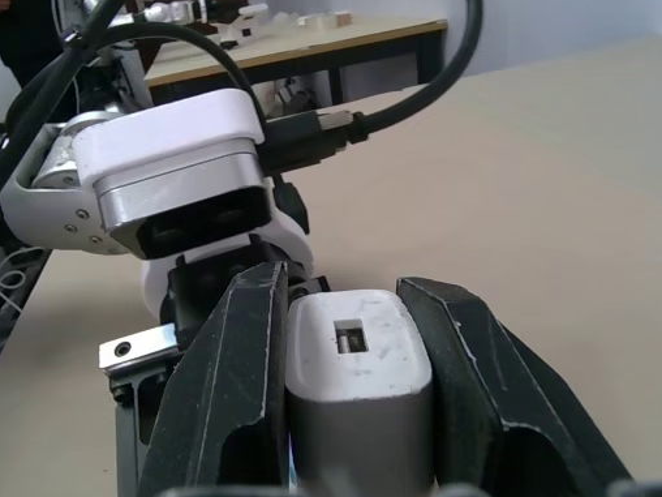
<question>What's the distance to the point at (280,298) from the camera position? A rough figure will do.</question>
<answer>0.08 meters.</answer>
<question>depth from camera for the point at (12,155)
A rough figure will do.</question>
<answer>0.14 meters.</answer>
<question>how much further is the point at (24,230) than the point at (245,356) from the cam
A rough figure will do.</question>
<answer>0.17 meters.</answer>
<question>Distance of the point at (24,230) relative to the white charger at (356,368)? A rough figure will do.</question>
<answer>0.22 meters.</answer>
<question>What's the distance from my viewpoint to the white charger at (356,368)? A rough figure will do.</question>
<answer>0.08 meters.</answer>
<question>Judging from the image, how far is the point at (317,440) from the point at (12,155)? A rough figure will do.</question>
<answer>0.13 meters.</answer>
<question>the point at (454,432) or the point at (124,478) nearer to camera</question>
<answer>The point at (454,432).</answer>
